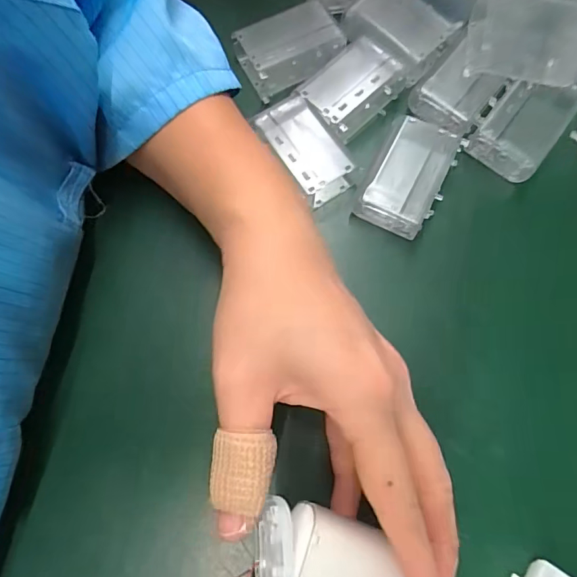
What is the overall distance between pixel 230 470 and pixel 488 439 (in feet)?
0.436

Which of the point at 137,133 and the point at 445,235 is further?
the point at 445,235

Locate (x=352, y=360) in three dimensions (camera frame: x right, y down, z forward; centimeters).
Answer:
(2.2, 2.5, 15.2)

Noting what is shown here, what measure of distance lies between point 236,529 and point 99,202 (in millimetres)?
173

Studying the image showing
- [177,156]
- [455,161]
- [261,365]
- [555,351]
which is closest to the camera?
[261,365]

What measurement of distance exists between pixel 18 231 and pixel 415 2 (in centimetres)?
24.6

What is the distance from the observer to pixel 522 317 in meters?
0.236

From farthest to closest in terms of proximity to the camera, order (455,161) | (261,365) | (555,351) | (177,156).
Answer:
(455,161) → (555,351) → (177,156) → (261,365)

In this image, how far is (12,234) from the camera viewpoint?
17.5 cm

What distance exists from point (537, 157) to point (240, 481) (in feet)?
0.708

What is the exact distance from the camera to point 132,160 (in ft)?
0.763

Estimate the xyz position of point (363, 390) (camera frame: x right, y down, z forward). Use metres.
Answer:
(0.025, 0.034, 0.148)

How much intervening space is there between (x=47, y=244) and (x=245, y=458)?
0.126 m

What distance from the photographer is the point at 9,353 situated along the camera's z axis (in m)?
0.174

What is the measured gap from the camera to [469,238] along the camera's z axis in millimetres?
247

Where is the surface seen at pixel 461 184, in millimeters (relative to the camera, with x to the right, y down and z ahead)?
(99, -59, 253)

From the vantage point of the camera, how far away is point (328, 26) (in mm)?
251

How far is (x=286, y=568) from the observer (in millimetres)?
149

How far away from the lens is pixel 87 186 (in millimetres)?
225

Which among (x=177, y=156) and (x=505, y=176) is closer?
(x=177, y=156)

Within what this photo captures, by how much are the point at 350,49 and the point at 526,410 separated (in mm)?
213

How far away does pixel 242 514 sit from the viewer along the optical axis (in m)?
0.151
